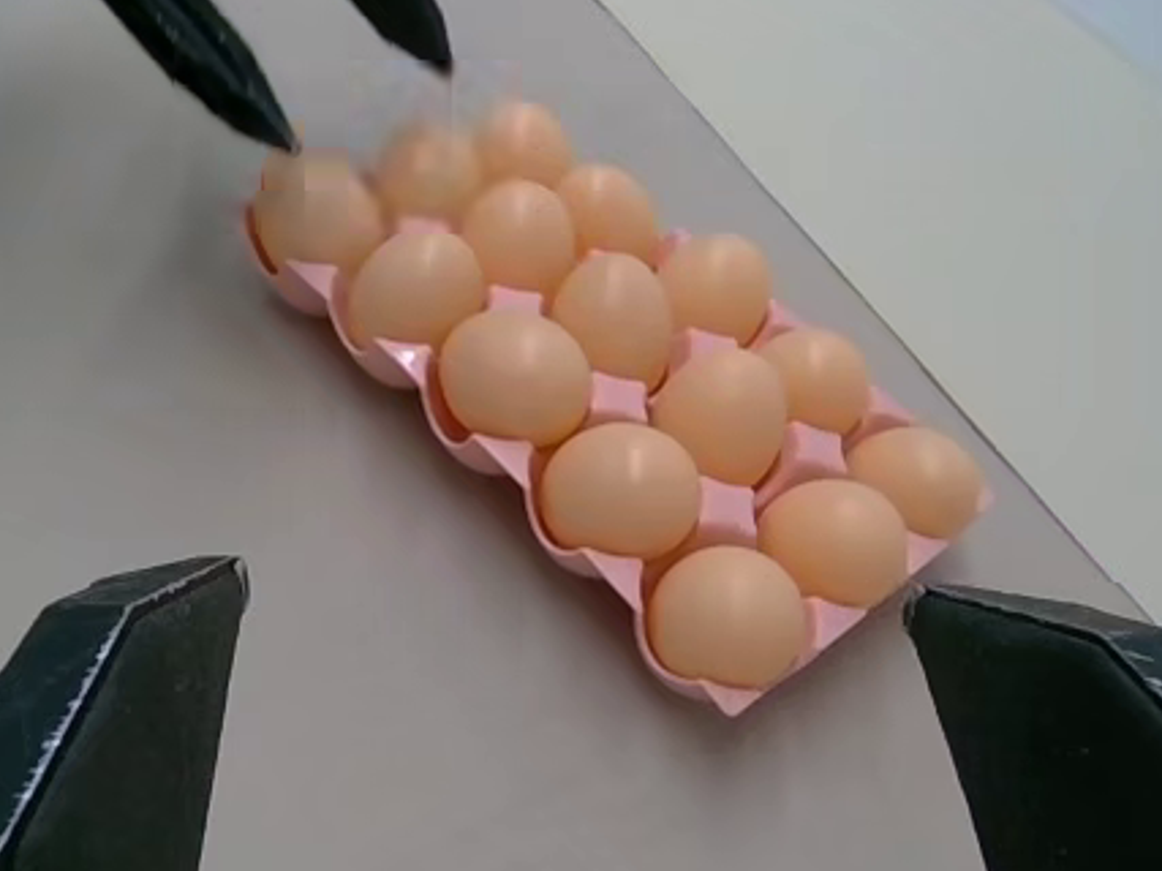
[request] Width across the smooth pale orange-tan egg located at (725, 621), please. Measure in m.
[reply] roughly 0.040 m
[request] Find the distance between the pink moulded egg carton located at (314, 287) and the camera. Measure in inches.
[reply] roughly 13.2 in
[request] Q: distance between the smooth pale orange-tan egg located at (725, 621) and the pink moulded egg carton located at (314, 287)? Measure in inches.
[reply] roughly 6.5 in
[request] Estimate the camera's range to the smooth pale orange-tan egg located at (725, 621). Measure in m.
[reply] roughly 0.265 m
